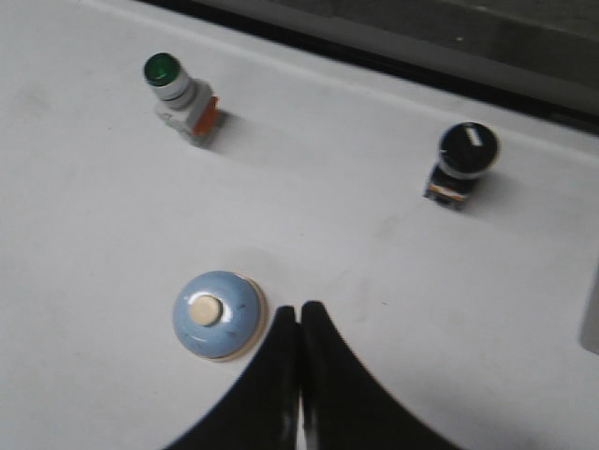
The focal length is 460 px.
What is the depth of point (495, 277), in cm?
32.3
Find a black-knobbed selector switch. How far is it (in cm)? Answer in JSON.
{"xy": [469, 147], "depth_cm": 28.5}
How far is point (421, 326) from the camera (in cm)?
31.8
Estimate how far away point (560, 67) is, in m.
0.29
